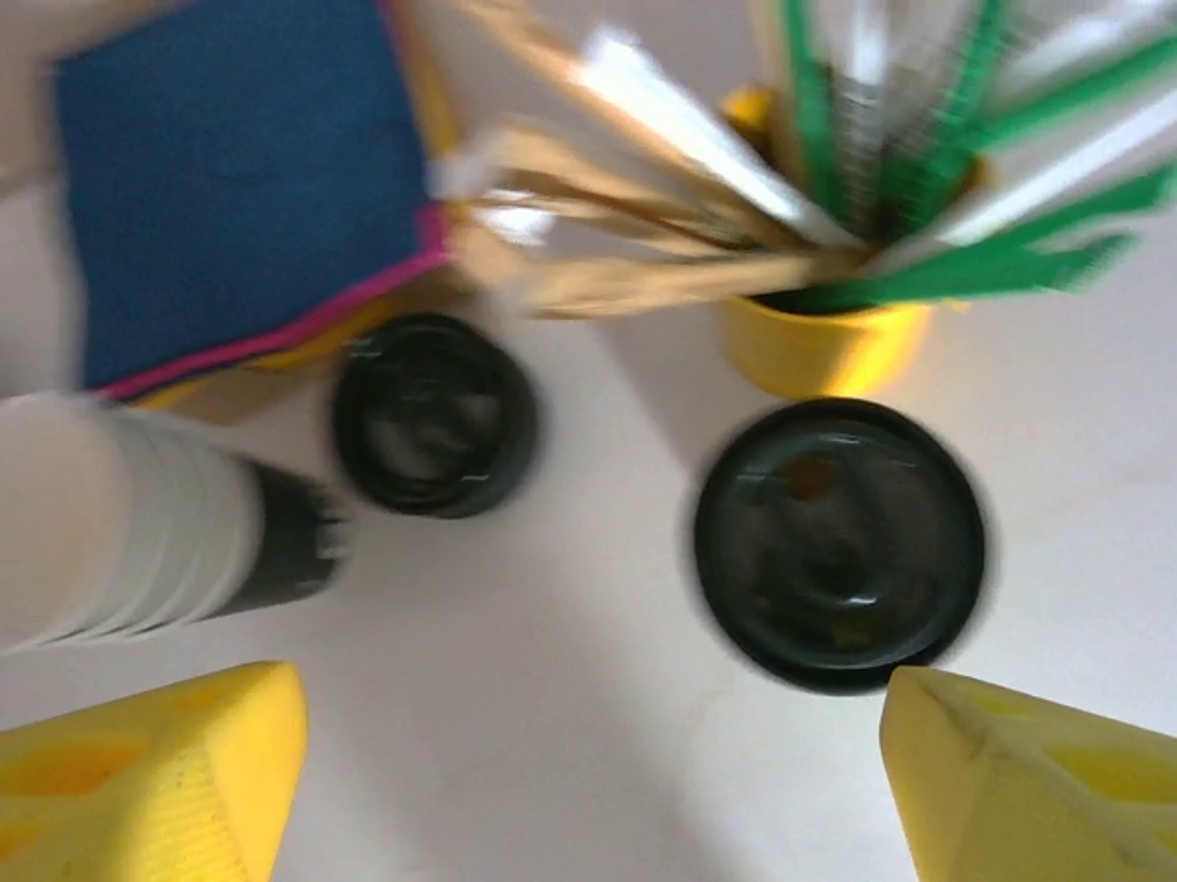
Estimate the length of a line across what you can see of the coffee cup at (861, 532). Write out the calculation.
Real span ≈ 8.3 cm
Edges: (710, 611), (966, 478)
Apparent span = √((966 - 710)² + (611 - 478)²) = 288 px
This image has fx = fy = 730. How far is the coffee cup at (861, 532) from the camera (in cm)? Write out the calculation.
Distance from the camera = focal length · real span / apparent span = 730 · 8.3 / 288 = 21.0 cm
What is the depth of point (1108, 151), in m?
0.17
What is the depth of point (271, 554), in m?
0.31
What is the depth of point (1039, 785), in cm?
6.4
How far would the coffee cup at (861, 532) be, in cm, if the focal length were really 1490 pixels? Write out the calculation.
Distance from the camera = focal length · real span / apparent span = 1490 · 8.3 / 288 = 42.9 cm
